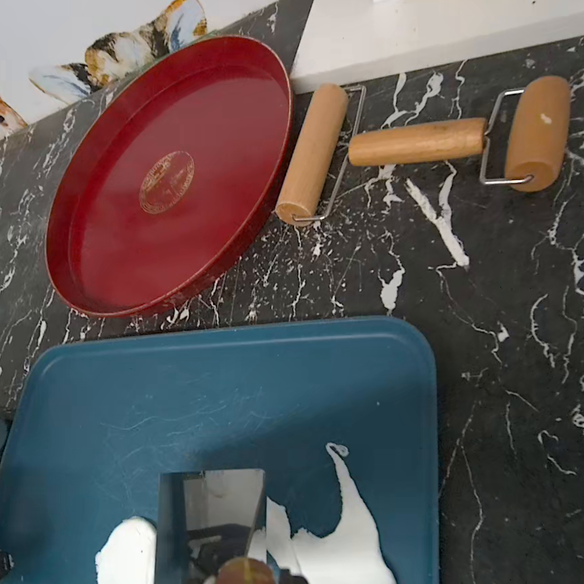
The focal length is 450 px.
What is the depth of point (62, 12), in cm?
57.7
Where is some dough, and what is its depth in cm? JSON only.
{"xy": [124, 562], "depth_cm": 32.8}
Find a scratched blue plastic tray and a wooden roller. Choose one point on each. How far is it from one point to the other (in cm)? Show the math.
Scratched blue plastic tray: at (132, 409), depth ≈ 38.2 cm
Wooden roller: at (317, 139), depth ≈ 35.0 cm
Gap across the image ≈ 24.9 cm
Depth gap = 38.2 - 35.0 = 3.2 cm
Distance = sqrt(gap across the image^2 + depth gap^2) = sqrt(24.9^2 + 3.2^2) = 25.1 cm
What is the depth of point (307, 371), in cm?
31.1
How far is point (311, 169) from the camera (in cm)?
34.5
